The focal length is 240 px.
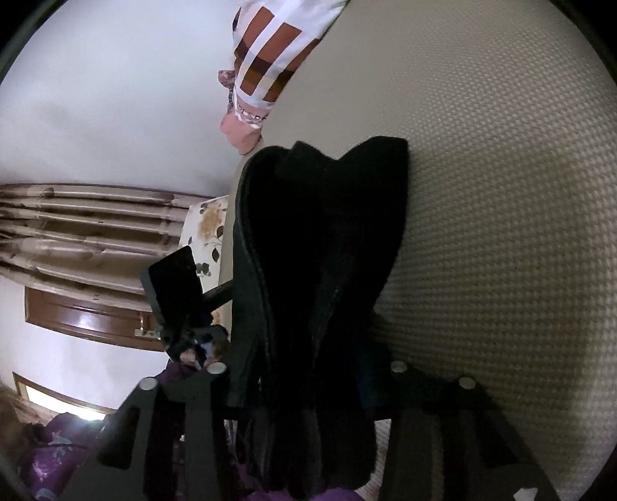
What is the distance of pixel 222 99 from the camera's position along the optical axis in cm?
48.2

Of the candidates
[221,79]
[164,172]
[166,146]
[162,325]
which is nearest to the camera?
[162,325]

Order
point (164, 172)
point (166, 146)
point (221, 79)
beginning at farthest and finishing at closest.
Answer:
point (164, 172)
point (166, 146)
point (221, 79)

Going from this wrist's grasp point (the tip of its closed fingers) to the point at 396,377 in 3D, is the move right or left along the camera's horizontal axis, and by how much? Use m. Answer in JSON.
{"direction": "right", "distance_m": 0.029}

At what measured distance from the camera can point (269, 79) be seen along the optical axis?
0.314 metres

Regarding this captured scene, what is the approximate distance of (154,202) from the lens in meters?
1.027

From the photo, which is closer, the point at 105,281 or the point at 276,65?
the point at 276,65

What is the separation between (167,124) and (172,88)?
17.5cm

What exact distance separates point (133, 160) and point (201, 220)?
1.384 feet

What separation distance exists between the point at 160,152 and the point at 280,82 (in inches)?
25.68

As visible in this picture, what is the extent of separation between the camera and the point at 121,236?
97.6cm

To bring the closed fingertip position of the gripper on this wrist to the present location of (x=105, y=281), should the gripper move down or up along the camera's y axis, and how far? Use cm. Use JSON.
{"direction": "down", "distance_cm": 9.4}

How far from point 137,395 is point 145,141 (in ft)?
2.959

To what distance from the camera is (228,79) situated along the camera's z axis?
410mm

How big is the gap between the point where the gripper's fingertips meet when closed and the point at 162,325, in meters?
0.232

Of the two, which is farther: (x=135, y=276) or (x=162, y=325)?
(x=135, y=276)

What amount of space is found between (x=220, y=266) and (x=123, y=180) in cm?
75.0

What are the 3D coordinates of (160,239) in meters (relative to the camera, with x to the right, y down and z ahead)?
(-0.787, -0.096, 1.087)

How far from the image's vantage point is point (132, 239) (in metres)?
1.009

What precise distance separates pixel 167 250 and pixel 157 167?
464 mm

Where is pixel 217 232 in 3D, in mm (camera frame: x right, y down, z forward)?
(-337, -90, 834)

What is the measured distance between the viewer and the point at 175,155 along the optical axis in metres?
0.740

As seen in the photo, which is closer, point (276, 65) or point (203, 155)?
point (276, 65)

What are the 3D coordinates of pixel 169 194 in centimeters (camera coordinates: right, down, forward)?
(-73.2, -33.3, 105.9)

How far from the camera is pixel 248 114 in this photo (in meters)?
0.410

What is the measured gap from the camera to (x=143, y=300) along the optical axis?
1.019 meters

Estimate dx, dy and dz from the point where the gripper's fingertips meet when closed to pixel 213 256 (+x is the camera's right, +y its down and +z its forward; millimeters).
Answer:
(-349, -37, 694)
